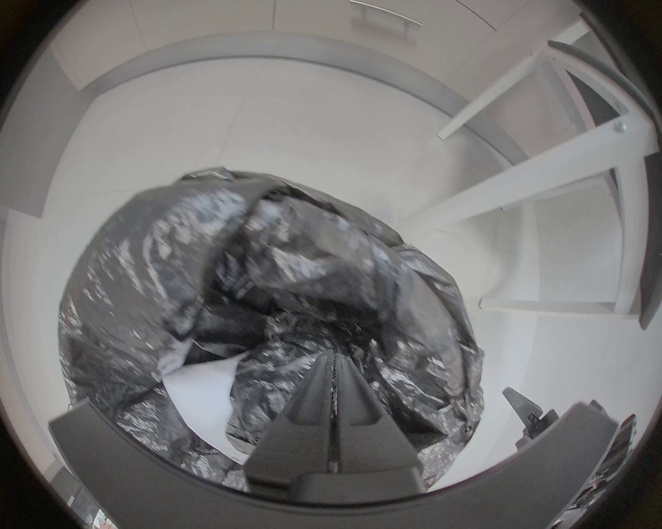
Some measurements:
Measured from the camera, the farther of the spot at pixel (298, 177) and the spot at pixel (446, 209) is the spot at pixel (298, 177).
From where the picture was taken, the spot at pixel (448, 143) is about 41.1 cm away.
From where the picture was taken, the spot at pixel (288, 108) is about 30.9 cm away.
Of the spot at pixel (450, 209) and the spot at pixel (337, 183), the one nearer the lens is the spot at pixel (450, 209).
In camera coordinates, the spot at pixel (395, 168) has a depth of 35.7 cm.
